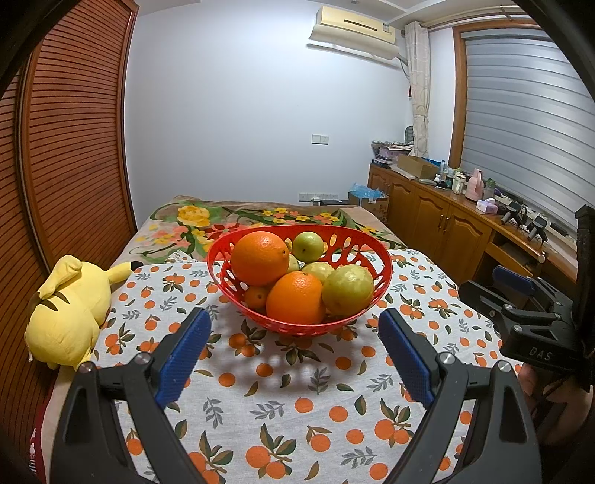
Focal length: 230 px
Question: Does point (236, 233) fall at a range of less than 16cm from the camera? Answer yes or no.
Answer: No.

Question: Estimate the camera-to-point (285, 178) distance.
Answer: ~219cm.

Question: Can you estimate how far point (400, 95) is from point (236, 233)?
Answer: ~255cm.

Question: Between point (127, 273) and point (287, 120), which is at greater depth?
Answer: Point (287, 120).

